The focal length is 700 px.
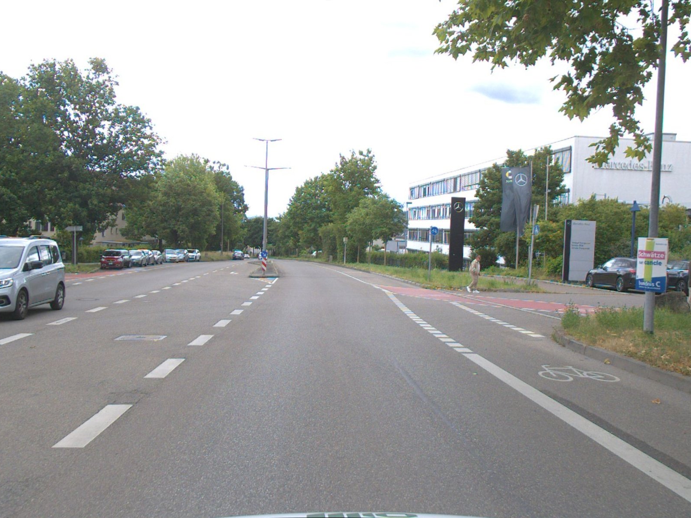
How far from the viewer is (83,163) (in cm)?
5211

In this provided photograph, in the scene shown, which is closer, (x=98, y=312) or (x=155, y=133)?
(x=98, y=312)

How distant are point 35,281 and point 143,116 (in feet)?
142

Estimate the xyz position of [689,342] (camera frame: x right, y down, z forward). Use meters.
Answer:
(5.04, 1.16, 10.40)

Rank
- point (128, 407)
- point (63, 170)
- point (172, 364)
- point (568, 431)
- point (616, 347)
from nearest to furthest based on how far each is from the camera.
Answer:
point (568, 431) → point (128, 407) → point (172, 364) → point (616, 347) → point (63, 170)

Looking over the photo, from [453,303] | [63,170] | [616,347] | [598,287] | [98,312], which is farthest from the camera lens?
[63,170]

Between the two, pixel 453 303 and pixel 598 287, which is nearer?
pixel 453 303

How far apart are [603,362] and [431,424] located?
462cm

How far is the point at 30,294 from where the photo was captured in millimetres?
15698

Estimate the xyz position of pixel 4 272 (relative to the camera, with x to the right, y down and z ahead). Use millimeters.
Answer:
(-7384, 284, 14896)

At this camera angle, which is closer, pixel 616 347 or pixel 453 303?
pixel 616 347

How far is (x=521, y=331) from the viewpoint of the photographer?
47.0ft

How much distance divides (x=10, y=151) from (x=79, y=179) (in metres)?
6.98

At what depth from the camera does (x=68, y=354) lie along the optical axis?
10.1m

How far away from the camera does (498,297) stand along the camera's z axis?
25746 millimetres

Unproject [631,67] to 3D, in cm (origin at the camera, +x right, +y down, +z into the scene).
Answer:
(380, -243, 936)

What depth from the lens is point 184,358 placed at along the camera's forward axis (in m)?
9.85

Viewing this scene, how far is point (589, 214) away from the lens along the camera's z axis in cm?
3866

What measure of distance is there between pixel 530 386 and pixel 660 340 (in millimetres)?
3390

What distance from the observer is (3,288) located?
14710mm

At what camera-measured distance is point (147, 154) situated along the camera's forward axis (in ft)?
182

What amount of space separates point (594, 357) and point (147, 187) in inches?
2044

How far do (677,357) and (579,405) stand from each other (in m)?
2.92
